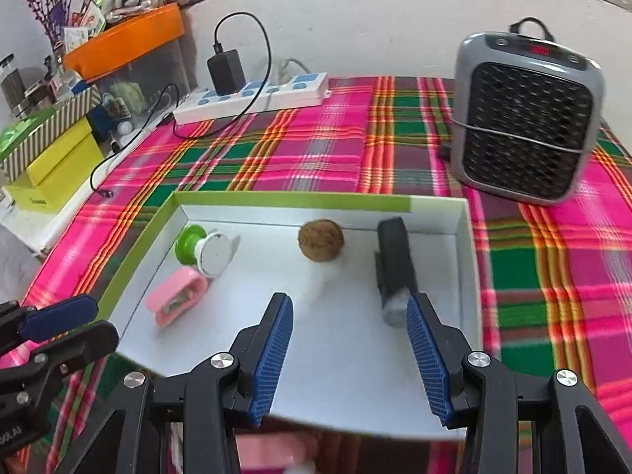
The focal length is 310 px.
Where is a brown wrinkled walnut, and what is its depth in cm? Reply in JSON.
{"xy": [319, 238], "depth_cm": 19.6}
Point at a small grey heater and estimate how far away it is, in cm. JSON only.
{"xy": [527, 97], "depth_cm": 16.9}
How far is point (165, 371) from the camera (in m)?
0.160
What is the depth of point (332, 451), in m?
0.127
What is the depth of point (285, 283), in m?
0.202
